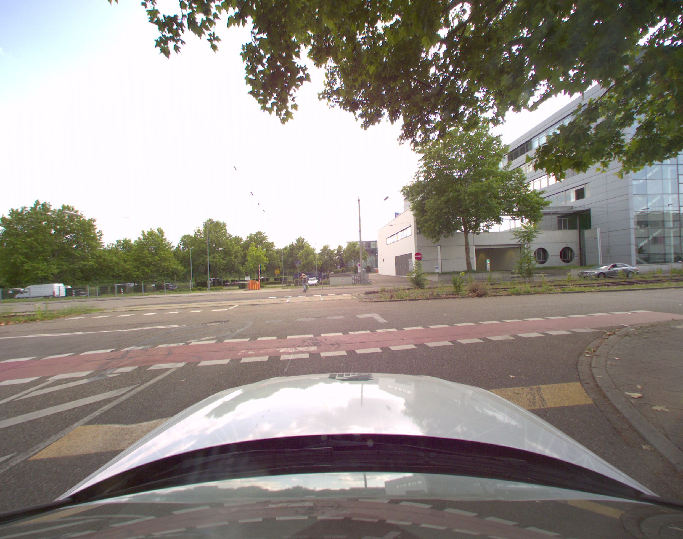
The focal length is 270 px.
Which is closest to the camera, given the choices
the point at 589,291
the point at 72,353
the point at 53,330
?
the point at 72,353

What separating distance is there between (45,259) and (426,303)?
61.0 meters

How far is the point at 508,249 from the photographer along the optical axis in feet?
139

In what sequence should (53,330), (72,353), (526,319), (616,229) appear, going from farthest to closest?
(616,229) > (53,330) > (526,319) > (72,353)

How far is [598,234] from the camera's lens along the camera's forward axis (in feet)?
106

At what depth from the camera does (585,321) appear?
265 inches

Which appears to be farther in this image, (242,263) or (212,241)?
(242,263)

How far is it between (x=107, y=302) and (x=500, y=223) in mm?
39199

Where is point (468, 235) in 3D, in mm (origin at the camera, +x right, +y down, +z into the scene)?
(17987, -4779, 37559)

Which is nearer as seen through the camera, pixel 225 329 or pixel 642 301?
pixel 225 329

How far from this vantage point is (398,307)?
34.8 ft

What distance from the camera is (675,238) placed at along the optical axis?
34.5 meters

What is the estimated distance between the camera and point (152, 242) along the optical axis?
188 feet

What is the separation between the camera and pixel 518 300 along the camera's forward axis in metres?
11.3

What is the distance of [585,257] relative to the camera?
38.6 meters

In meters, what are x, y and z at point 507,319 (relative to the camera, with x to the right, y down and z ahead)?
(4.70, 1.39, 7.45)

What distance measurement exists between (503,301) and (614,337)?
612cm

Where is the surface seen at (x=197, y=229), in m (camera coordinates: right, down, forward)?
(-36.40, -9.97, 68.83)

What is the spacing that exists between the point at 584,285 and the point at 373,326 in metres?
18.2

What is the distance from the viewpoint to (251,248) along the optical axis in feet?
224

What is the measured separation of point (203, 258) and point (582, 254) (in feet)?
243

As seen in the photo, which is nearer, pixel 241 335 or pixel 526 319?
pixel 241 335

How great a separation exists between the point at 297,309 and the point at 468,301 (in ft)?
24.7
